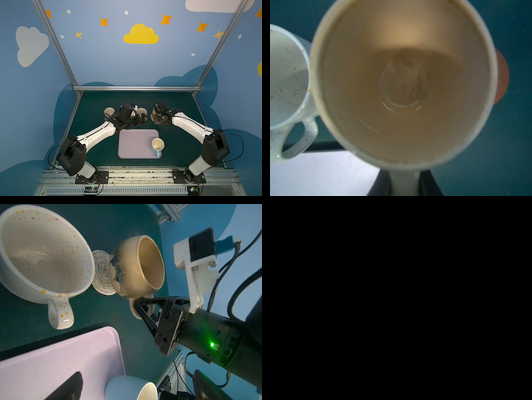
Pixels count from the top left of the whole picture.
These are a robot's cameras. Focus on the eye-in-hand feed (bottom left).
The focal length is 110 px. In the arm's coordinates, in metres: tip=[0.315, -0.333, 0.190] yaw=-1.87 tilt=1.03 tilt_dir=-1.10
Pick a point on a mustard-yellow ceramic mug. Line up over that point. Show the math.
Mustard-yellow ceramic mug: at (136, 266)
Where the gripper would land: (64, 353)
Gap right in the picture: about 0.037 m
Gap up in the picture: about 0.123 m
Picture right, in the arm's axes = (cos(yaw), sin(yaw)) = (cos(-1.87), sin(-1.87)) = (-0.295, -0.956)
Picture up, in the arm's axes = (-sin(yaw), cos(yaw)) = (0.956, -0.295)
Move = gap right * picture right + gap up * picture up = 0.037 * (-0.295, -0.956) + 0.123 * (0.956, -0.295) = (0.107, -0.072) m
Target = tip + move = (0.315, -0.333) + (0.107, -0.072) = (0.422, -0.405) m
Distance to move = sqrt(0.107^2 + (-0.072)^2) = 0.129 m
Lined up already (within 0.02 m)? 0.129 >= 0.02, so no
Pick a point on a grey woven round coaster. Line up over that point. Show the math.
Grey woven round coaster: at (102, 275)
Where the gripper would land: (64, 353)
Gap right in the picture: about 0.062 m
Gap up in the picture: about 0.165 m
Picture right, in the arm's axes = (cos(yaw), sin(yaw)) = (cos(-1.87), sin(-1.87)) = (-0.295, -0.956)
Picture up, in the arm's axes = (-sin(yaw), cos(yaw)) = (0.956, -0.295)
Move = gap right * picture right + gap up * picture up = 0.062 * (-0.295, -0.956) + 0.165 * (0.956, -0.295) = (0.139, -0.108) m
Target = tip + move = (0.315, -0.333) + (0.139, -0.108) = (0.454, -0.441) m
Distance to move = sqrt(0.139^2 + (-0.108)^2) = 0.176 m
Lined up already (within 0.02 m)? 0.176 >= 0.02, so no
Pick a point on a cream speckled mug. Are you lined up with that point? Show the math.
Cream speckled mug: at (40, 255)
Where the gripper would land: (64, 353)
Gap right in the picture: about -0.053 m
Gap up in the picture: about 0.153 m
Picture right, in the arm's axes = (cos(yaw), sin(yaw)) = (cos(-1.87), sin(-1.87)) = (-0.295, -0.956)
Picture up, in the arm's axes = (-sin(yaw), cos(yaw)) = (0.956, -0.295)
Move = gap right * picture right + gap up * picture up = -0.053 * (-0.295, -0.956) + 0.153 * (0.956, -0.295) = (0.162, 0.006) m
Target = tip + move = (0.315, -0.333) + (0.162, 0.006) = (0.477, -0.327) m
Distance to move = sqrt(0.162^2 + 0.006^2) = 0.162 m
Lined up (within 0.02 m)? 0.162 >= 0.02, so no
